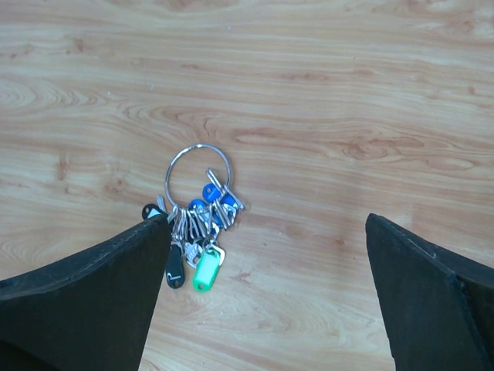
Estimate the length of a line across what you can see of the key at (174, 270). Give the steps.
Real size: about 5.0 cm
Opposite edges: (172, 243), (176, 288)
Size in pixels = sqrt((176 - 172)^2 + (288 - 243)^2) = 45 px
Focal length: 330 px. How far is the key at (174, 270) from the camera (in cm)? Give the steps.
Depth = focal length * real size / size in pixels = 330 * 5.0 / 45 = 36.7 cm
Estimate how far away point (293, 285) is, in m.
0.346
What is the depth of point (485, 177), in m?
0.328
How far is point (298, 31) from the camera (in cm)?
40.2
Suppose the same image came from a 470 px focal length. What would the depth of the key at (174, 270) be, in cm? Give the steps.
Depth = focal length * real size / size in pixels = 470 * 5.0 / 45 = 52.2 cm
